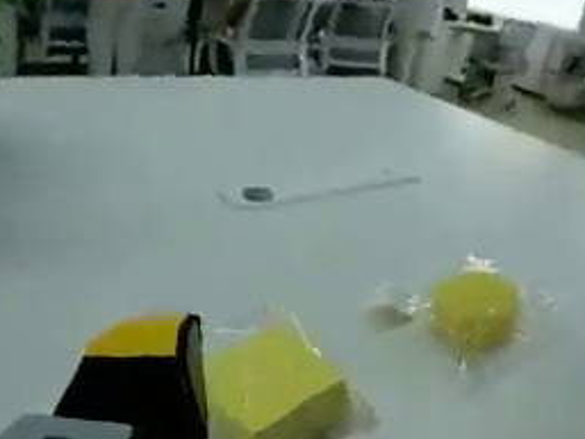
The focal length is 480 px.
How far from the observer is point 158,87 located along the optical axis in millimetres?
998

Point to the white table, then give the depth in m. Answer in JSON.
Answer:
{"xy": [112, 185], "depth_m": 0.599}

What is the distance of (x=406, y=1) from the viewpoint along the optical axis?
3412mm

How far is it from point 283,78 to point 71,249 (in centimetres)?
85.8

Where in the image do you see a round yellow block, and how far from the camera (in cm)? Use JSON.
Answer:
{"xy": [476, 308], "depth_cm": 38.9}

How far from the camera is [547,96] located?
4.485m

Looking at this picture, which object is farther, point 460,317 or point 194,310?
point 194,310

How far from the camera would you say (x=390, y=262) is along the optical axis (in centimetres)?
51.5

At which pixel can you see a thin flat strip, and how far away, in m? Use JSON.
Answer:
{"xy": [306, 192], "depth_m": 0.655}

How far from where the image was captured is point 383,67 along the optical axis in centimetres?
347.3

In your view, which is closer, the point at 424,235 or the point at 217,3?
the point at 424,235

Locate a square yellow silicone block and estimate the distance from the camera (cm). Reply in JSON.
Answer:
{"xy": [274, 387], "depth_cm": 30.3}

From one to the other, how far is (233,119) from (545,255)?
0.587 m

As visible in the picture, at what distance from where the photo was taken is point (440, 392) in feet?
1.155

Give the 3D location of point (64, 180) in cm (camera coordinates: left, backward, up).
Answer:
(30.3, -58.7, 3.0)

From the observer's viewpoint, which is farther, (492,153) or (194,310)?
(492,153)

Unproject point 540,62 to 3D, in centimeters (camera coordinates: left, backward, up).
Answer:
(-265.9, -449.7, 165.4)

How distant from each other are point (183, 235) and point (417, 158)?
1.488 feet

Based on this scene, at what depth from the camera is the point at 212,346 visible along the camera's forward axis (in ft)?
1.268

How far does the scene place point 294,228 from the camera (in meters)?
0.567

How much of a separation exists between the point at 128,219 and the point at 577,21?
209.86 inches
